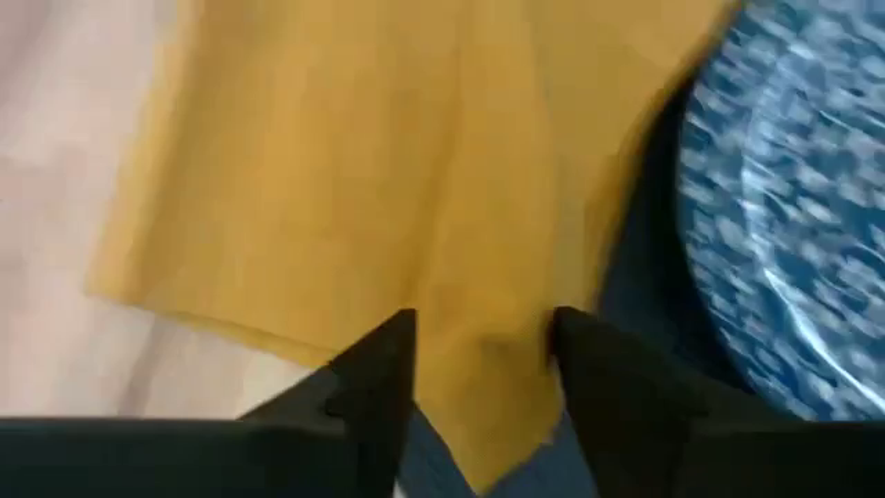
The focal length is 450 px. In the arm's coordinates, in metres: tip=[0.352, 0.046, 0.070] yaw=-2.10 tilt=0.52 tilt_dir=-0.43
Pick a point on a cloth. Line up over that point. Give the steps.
Cloth: at (379, 168)
Spot straight below the gripper: (483, 330)
Gap right in the picture ~ -0.041 m
Gap up in the picture ~ 0.066 m
Picture right, in the arm's axes = (cos(yaw), sin(yaw)) = (cos(-2.10), sin(-2.10)) = (-0.505, -0.863)
Picture up, in the arm's axes = (-sin(yaw), cos(yaw)) = (0.863, -0.505)
Move = gap right * picture right + gap up * picture up = -0.041 * (-0.505, -0.863) + 0.066 * (0.863, -0.505) = (0.078, 0.002) m
Target = tip + move = (0.352, 0.046) + (0.078, 0.002) = (0.430, 0.048) m
Distance to move = sqrt(0.078**2 + 0.002**2) = 0.078 m
Lined up to begin with (within 0.02 m)? 0.078 >= 0.02, so no
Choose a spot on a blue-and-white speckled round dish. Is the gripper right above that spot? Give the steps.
Blue-and-white speckled round dish: at (781, 147)
Spot straight below the gripper: (483, 330)
Gap right in the picture ~ 0.117 m
Gap up in the picture ~ 0.070 m
Picture right, in the arm's axes = (cos(yaw), sin(yaw)) = (cos(-2.10), sin(-2.10)) = (-0.505, -0.863)
Picture up, in the arm's axes = (-sin(yaw), cos(yaw)) = (0.863, -0.505)
Move = gap right * picture right + gap up * picture up = 0.117 * (-0.505, -0.863) + 0.070 * (0.863, -0.505) = (0.001, -0.136) m
Target = tip + move = (0.352, 0.046) + (0.001, -0.136) = (0.353, -0.090) m
Distance to move = sqrt(0.001**2 + (-0.136)**2) = 0.136 m
Lined up (within 0.02 m)? 0.136 >= 0.02, so no
